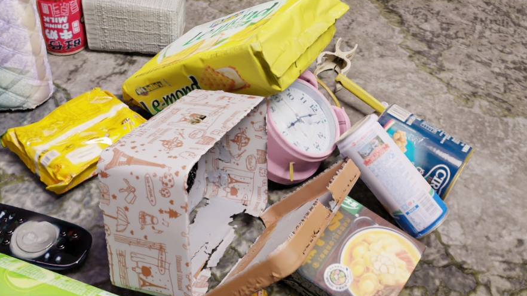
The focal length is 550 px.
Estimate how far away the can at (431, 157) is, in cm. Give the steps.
Endpoints: (378, 118), (463, 169)
Actual span ≈ 11.4 cm
Apparent span = sqrt((463 - 378)^2 + (169 - 118)^2) = 99 px
Distance = focal length * actual span / apparent span = 550 * 11.4 / 99 = 63.3 cm
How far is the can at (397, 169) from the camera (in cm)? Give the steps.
Endpoints: (351, 126), (432, 231)
Actual span ≈ 14.2 cm
Apparent span = sqrt((432 - 351)^2 + (231 - 126)^2) = 133 px
Distance = focal length * actual span / apparent span = 550 * 14.2 / 133 = 58.7 cm
